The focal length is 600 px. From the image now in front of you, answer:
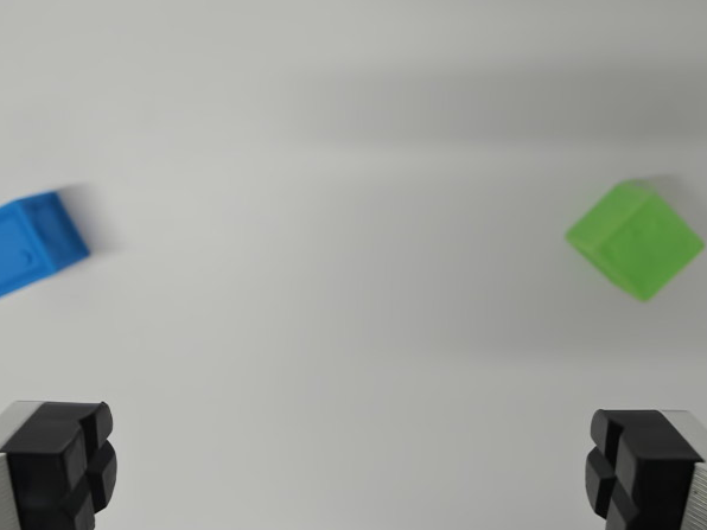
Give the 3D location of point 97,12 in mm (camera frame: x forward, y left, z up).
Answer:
(415, 174, 172)

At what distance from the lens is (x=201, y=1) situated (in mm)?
412

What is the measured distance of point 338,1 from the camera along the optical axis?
410 millimetres

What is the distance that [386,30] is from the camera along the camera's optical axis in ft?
1.357

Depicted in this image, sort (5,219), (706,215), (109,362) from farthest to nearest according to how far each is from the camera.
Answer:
(109,362) > (706,215) > (5,219)

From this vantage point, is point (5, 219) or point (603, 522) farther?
point (603, 522)

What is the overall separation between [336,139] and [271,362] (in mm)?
178

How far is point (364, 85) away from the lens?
0.422 m

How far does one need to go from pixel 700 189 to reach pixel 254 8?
340 millimetres

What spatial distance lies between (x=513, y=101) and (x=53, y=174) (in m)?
0.332

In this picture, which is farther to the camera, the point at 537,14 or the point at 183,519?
the point at 183,519

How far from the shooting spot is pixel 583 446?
482 millimetres

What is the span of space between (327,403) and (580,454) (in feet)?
0.680

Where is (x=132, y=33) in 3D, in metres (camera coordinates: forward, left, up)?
(0.417, 0.151, 0.159)

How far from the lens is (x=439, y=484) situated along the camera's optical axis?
1.611 feet

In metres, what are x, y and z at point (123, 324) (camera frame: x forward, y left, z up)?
(0.464, 0.175, -0.045)

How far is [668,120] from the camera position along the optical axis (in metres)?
0.423

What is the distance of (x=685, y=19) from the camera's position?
40.8 cm

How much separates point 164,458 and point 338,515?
0.489ft

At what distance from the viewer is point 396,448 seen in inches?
19.07

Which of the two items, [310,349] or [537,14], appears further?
[310,349]

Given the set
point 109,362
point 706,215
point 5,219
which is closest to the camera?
point 5,219

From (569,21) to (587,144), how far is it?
84mm
